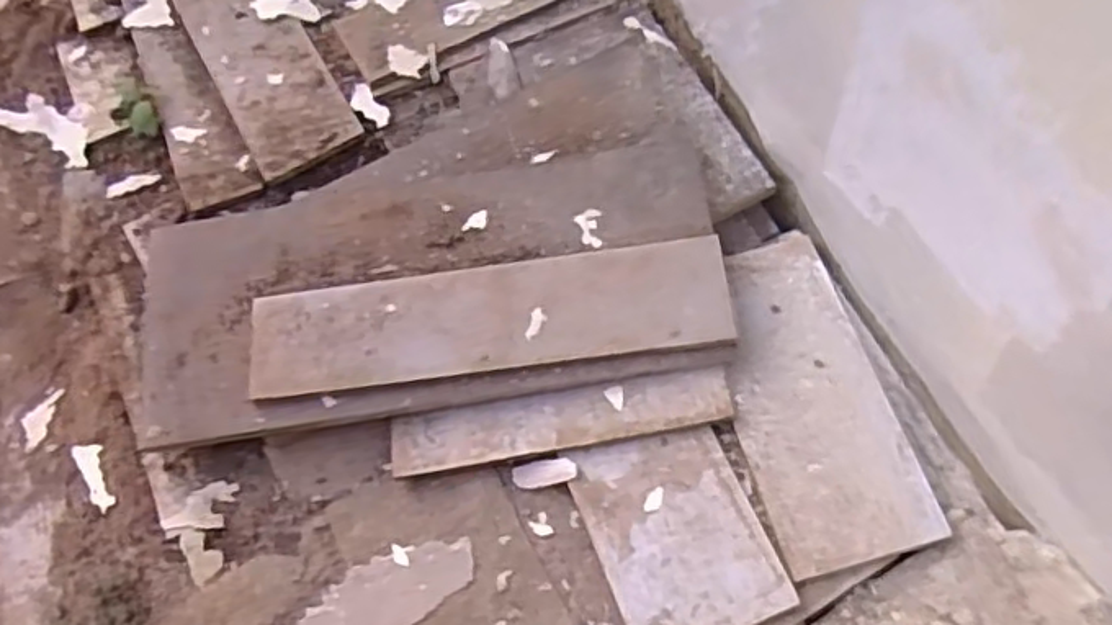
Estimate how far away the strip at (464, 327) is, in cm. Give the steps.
Edge pixels: (251, 348), (729, 287)
True span ≈ 28.0 cm
Span in pixels = √((729 - 251)² + (348 - 287)²) = 482 px
Focal length ≈ 940 px
Depth = focal length × true span / span in pixels = 940 × 28.0 / 482 = 54.6 cm
